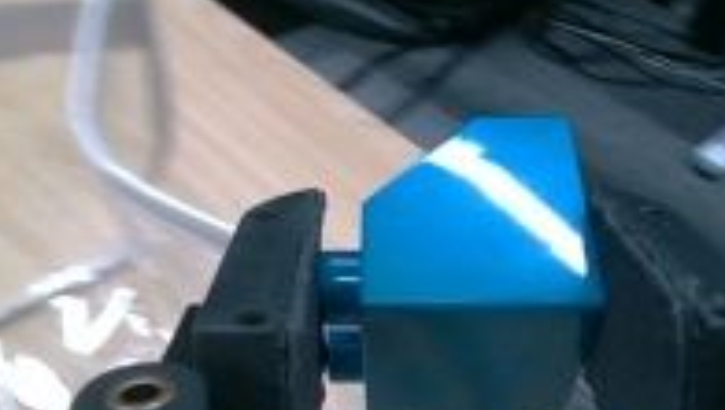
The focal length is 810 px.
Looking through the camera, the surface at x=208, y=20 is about 610 mm away.
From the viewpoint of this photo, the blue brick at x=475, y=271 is 86 mm away.
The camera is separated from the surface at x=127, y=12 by 286 mm.
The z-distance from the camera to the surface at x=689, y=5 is 2038 mm.
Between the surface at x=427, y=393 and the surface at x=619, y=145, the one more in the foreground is the surface at x=427, y=393.
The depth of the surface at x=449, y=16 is 1718 mm.
